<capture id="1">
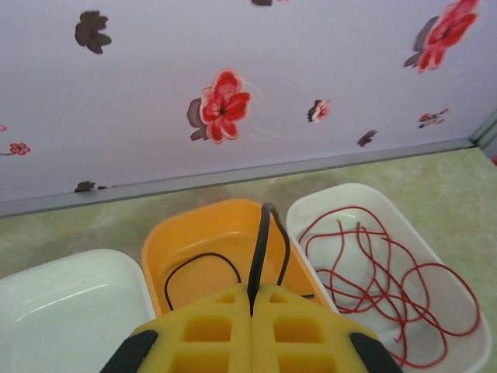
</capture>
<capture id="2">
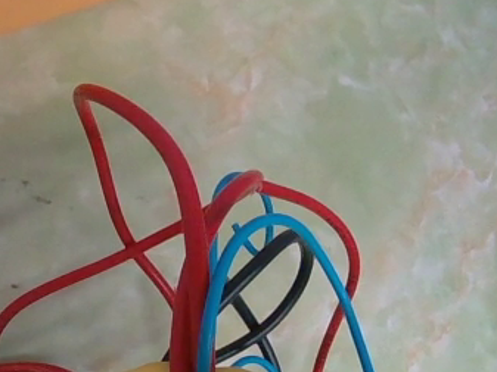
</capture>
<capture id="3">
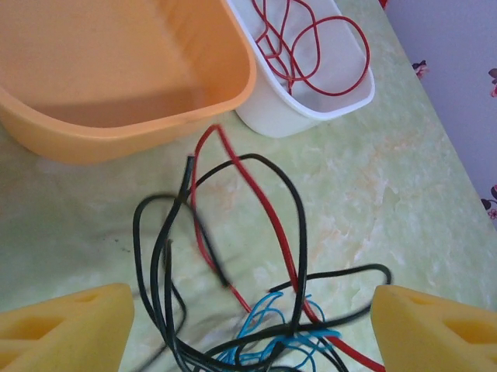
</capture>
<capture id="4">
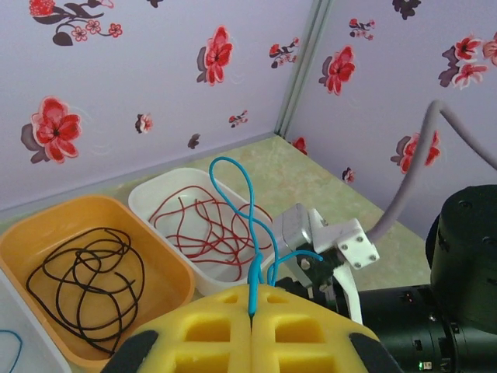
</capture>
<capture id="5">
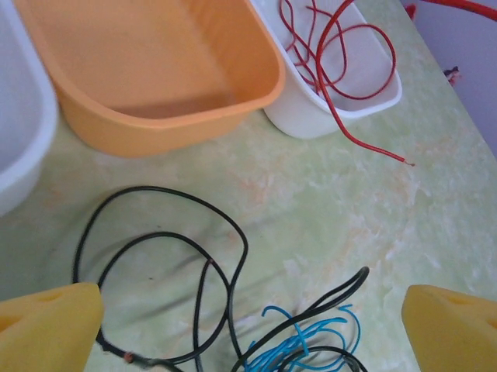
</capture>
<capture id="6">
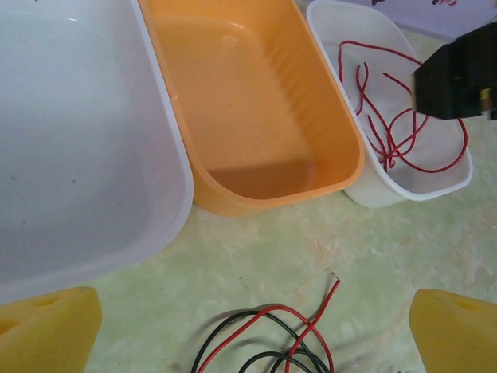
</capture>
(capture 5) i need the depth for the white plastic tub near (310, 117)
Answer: 10.4 in
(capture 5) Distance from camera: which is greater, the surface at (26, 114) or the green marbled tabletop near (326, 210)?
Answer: The green marbled tabletop near (326, 210)
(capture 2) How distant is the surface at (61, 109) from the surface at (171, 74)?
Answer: 1.9 in
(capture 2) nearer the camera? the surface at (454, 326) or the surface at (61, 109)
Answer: The surface at (61, 109)
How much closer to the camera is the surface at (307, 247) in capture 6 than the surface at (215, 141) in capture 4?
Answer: 19.2 in
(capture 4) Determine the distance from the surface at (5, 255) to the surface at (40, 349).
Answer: 4.9 in
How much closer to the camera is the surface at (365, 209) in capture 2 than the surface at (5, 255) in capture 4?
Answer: 5.0 in
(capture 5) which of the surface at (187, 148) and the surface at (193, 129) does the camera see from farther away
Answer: The surface at (187, 148)
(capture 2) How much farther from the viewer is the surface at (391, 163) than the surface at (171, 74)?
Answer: 1.7 in
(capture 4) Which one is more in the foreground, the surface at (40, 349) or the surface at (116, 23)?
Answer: The surface at (40, 349)
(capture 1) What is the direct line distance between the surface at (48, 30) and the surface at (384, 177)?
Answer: 20.4 in
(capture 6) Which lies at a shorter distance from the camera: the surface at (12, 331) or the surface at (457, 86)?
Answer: The surface at (12, 331)
